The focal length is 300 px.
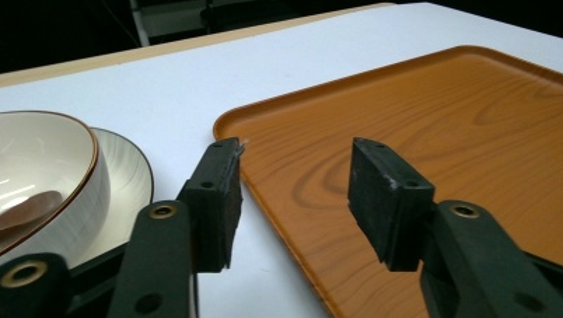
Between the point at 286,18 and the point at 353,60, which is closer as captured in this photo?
the point at 353,60

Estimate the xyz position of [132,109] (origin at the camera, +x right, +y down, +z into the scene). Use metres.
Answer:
(-0.151, -0.050, 0.303)

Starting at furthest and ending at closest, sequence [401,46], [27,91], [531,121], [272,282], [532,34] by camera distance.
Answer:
[532,34], [401,46], [27,91], [531,121], [272,282]

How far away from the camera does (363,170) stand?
0.10 meters

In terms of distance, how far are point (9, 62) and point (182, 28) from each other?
0.82 metres

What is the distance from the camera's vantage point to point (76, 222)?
5.14 inches

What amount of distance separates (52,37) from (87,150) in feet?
5.37

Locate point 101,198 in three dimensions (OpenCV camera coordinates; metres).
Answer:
(-0.091, 0.020, 0.149)

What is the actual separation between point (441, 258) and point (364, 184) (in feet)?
0.10

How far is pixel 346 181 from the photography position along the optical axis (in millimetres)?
228

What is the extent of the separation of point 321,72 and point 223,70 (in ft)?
0.40

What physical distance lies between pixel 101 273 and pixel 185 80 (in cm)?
31.9

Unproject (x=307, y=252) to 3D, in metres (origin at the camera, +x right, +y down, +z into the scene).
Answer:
(0.015, 0.056, 0.181)

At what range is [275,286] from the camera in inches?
6.67

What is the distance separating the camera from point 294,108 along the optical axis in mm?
303

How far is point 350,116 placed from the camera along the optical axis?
29.5 cm

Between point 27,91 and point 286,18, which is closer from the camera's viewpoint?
point 27,91

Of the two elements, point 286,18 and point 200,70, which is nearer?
point 200,70

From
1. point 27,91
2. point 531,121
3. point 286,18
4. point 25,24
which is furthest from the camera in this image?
point 25,24

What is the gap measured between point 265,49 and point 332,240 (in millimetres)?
318

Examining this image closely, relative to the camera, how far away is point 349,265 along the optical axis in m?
0.18

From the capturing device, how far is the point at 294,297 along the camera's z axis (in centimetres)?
16.4

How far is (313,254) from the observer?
0.591 ft
